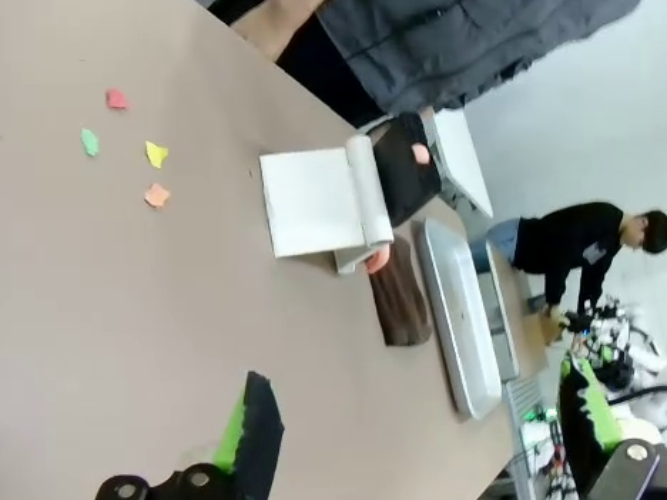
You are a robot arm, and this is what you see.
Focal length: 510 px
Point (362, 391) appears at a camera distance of 21.3 inches.
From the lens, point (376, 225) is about 18.7 inches away.
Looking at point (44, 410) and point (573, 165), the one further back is point (573, 165).
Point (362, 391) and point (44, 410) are 14.5 inches apart.
